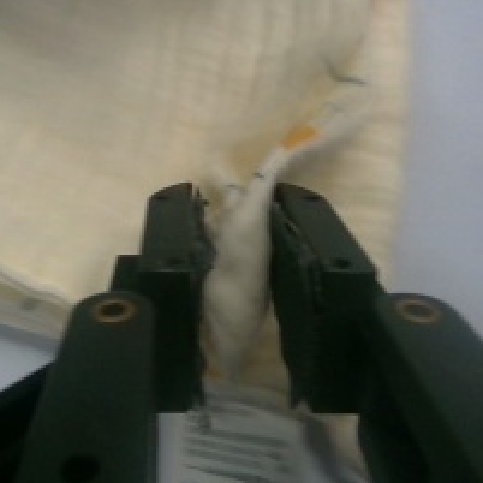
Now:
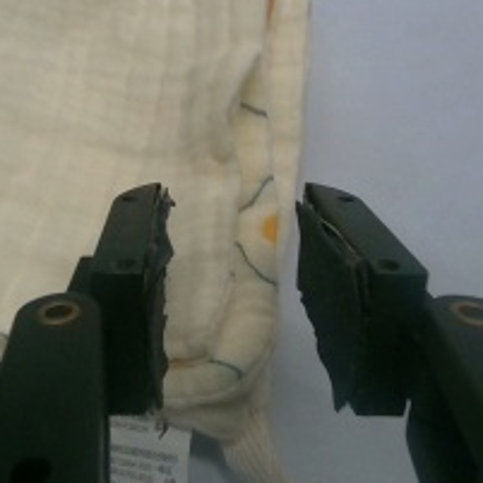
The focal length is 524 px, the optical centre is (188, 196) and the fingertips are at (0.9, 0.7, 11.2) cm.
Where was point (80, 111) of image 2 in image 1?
[174, 89]
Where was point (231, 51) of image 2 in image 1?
[331, 31]
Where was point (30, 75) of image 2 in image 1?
[123, 50]
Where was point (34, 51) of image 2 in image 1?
[128, 26]
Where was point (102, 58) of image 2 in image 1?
[196, 36]
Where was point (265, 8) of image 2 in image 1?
out of view
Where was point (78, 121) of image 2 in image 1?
[171, 99]
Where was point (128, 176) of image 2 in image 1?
[219, 158]
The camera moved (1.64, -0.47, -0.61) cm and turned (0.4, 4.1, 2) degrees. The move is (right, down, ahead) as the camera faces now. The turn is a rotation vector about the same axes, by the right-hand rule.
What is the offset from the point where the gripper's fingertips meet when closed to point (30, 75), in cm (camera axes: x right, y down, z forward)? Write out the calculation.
Same point in image 1: (123, 50)
Lens distortion: small
With the camera's turn undone = (123, 50) rotated by (-0.4, -4.1, -2) degrees = (80, 55)
Parallax in x = 80 - 30 = 50 px
Pixels from centre = 80 - 188 = -108 px
Depth = (focal length · move right - pixels from centre · move ahead) / parallax = (524 · 1.64 - (-108) · (-0.61)) / 50 = (859.36 - 65.88) / 50 = 793.48 / 50 = 15.9 cm
Right of the camera = (x - centre x) · depth / focal length = (30 - 188) · 15.9 / 524 = -4.8 cm
Down from the camera = (y - centre y) · depth / focal length = (75 - 196) · 15.9 / 524 = -3.7 cm
Offset = (right, down, depth) - fingertips = (-4.8, -3.7, 15.9) - (0.9, 0.7, 11.2) = (-5.7, -4.4, 4.7) cm
Between the fingers? no
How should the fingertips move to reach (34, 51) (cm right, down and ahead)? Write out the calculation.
Same point in image 1: (128, 26)
Lens distortion: small
With the camera's turn undone = (128, 26) rotated by (-0.4, -4.1, -2) degrees = (84, 31)
Parallax in x = 84 - 34 = 50 px
Pixels from centre = 84 - 188 = -104 px
Depth = (focal length · move right - pixels from centre · move ahead) / parallax = (524 · 1.64 - (-104) · (-0.61)) / 50 = (859.36 - 63.44) / 50 = 795.92 / 50 = 15.9 cm
Right of the camera = (x - centre x) · depth / focal length = (34 - 188) · 15.9 / 524 = -4.7 cm
Down from the camera = (y - centre y) · depth / focal length = (51 - 196) · 15.9 / 524 = -4.4 cm
Offset = (right, down, depth) - fingertips = (-4.7, -4.4, 15.9) - (0.9, 0.7, 11.2) = (-5.6, -5.1, 4.7) cm
Between the fingers? no
